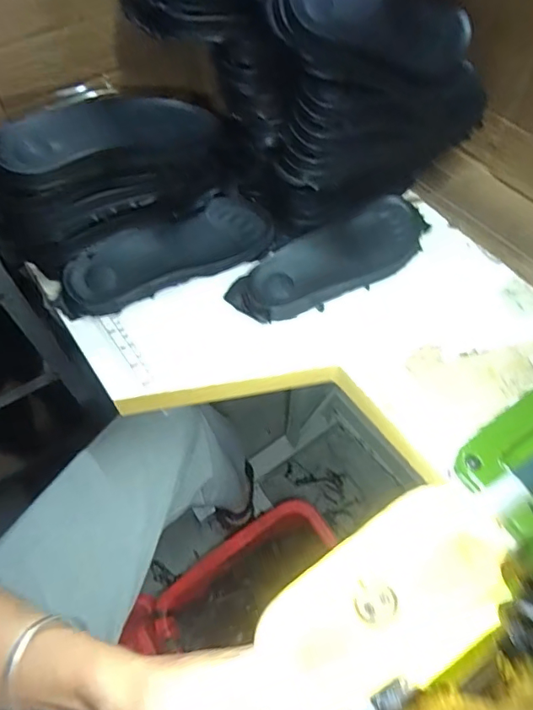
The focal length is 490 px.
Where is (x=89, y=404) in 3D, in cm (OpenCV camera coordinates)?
(-38.4, 10.7, 105.4)

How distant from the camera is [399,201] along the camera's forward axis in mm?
596

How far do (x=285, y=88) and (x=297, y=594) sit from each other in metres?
0.502

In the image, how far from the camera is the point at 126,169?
49.9 centimetres

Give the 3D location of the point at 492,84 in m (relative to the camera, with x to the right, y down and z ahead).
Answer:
(0.270, -0.323, 0.580)

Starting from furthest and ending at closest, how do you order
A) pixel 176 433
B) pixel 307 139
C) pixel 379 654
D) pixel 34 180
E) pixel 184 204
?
pixel 176 433
pixel 184 204
pixel 307 139
pixel 34 180
pixel 379 654

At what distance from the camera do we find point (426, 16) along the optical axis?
1.789 ft

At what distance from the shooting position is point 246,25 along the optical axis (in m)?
0.506

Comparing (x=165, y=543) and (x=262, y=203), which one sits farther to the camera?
(x=165, y=543)

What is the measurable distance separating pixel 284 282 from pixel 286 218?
0.093 meters

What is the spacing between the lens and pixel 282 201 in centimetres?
58.7

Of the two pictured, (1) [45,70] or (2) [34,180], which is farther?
(1) [45,70]

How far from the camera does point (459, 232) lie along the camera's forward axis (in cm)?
59.6

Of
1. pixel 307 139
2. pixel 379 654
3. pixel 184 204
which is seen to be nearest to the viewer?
pixel 379 654

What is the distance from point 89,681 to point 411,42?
2.131 ft

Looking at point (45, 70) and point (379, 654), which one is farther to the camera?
point (45, 70)

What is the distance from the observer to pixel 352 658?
13.1 cm

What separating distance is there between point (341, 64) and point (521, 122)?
0.801 ft

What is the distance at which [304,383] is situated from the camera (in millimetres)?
510

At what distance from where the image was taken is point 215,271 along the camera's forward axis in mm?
554

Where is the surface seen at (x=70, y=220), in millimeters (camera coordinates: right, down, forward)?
(-199, -136, 492)

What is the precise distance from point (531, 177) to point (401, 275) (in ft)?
0.764

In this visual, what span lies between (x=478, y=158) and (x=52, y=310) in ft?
1.864
